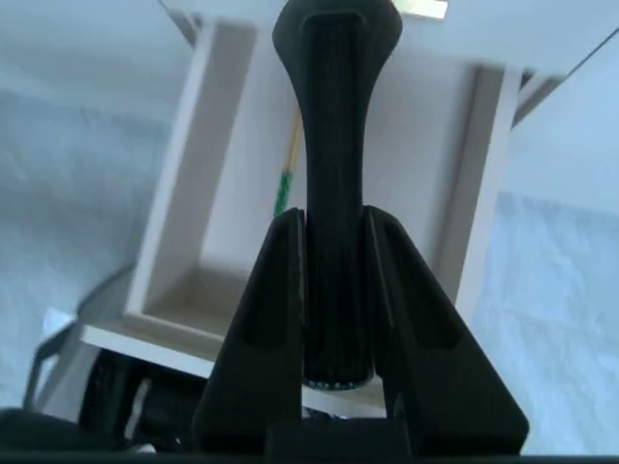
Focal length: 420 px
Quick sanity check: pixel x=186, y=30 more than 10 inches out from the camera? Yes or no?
Yes
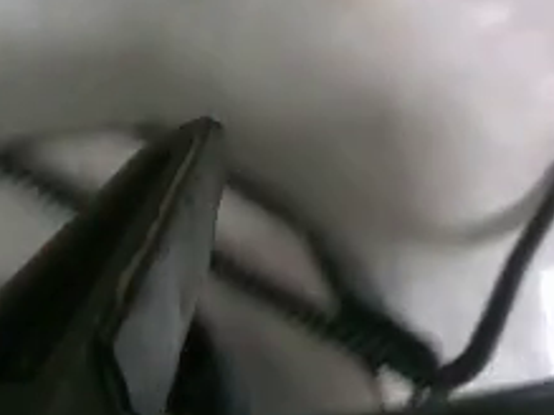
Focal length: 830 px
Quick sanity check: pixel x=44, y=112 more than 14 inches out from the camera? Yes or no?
Yes
